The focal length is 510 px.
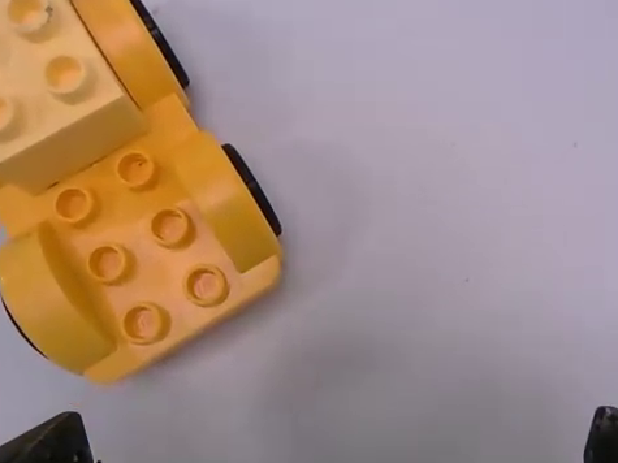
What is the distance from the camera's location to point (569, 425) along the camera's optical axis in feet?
0.424

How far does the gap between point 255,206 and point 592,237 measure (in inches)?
3.78

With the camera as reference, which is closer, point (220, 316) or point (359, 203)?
point (220, 316)

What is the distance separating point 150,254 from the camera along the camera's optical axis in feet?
0.388

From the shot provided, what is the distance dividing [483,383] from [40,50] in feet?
0.428

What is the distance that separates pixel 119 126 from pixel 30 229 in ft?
0.098

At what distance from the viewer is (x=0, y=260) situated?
0.109 meters

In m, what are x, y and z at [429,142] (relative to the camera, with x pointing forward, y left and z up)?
(0.146, -0.035, 0.025)

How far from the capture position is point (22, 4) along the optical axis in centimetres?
11.1

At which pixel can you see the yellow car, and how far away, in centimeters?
[193, 241], 11.8 centimeters

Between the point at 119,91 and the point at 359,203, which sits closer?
the point at 119,91

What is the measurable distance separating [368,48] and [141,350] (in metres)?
0.104

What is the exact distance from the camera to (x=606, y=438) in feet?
0.274

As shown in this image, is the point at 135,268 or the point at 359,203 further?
the point at 359,203

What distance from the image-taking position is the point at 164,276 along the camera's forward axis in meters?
0.118

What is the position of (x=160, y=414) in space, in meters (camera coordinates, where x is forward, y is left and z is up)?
(0.131, 0.038, -0.047)

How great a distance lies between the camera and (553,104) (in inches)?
5.83

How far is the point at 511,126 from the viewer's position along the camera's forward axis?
5.77 inches
